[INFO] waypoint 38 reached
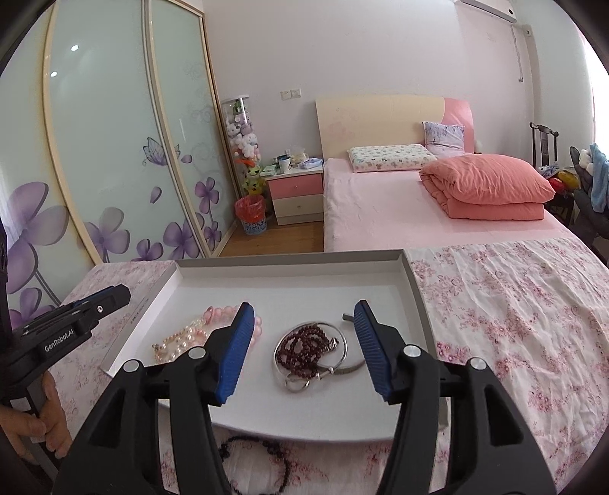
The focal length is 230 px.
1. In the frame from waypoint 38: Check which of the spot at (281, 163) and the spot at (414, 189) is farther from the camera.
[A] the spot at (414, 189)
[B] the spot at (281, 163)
[B]
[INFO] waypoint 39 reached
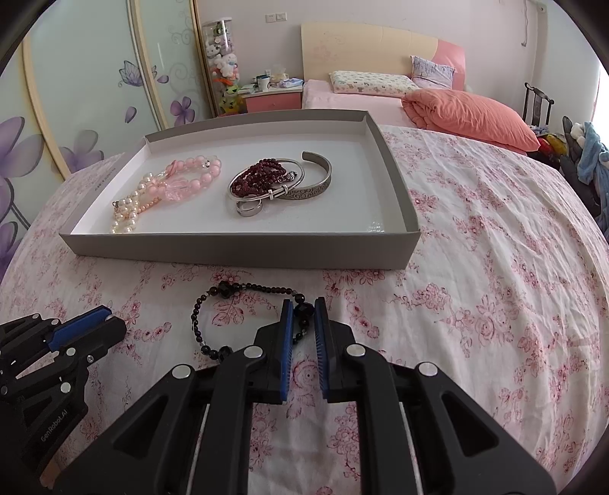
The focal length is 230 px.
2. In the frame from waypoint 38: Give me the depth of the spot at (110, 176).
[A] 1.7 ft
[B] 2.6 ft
[B]
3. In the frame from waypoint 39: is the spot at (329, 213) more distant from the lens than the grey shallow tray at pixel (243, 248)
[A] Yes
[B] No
[A]
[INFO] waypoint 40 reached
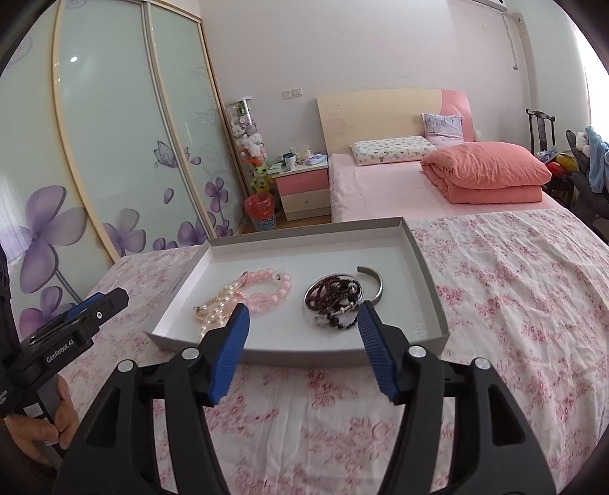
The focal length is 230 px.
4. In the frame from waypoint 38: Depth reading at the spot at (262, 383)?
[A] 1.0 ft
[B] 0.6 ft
[B]
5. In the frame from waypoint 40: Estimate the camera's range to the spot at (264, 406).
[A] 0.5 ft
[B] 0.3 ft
[A]
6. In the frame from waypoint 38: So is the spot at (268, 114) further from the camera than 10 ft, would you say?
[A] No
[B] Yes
[A]
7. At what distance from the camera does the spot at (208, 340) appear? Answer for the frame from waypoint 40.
0.3 ft
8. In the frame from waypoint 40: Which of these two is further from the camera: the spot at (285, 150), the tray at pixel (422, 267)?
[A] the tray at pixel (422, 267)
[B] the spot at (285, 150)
[B]
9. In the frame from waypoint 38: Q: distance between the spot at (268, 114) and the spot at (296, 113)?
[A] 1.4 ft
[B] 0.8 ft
[B]
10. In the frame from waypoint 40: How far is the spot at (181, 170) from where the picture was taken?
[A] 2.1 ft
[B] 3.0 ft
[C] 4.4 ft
[C]
